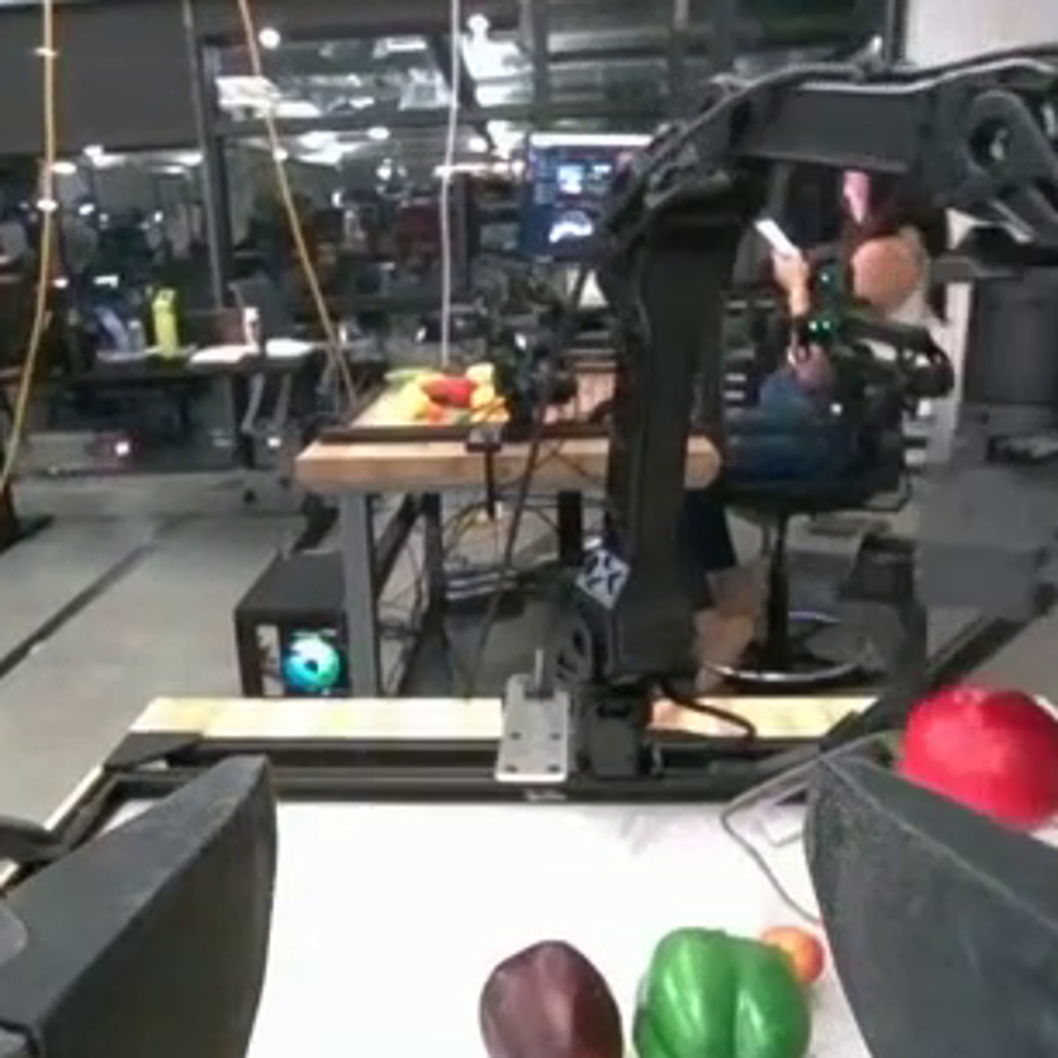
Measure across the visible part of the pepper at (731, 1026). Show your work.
True size: about 7.6 cm
Edges: (634, 1026), (807, 1026)
Size in the image = 807 - 634 = 173 px
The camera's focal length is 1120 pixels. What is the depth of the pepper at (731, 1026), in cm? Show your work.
Depth = focal length * true size / size in the image = 1120 * 7.6 / 173 = 49.2 cm
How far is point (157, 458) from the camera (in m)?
4.79
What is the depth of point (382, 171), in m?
4.49
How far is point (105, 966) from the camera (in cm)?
6.7
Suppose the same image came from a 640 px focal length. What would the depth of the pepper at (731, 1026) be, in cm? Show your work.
Depth = focal length * true size / size in the image = 640 * 7.6 / 173 = 28.1 cm
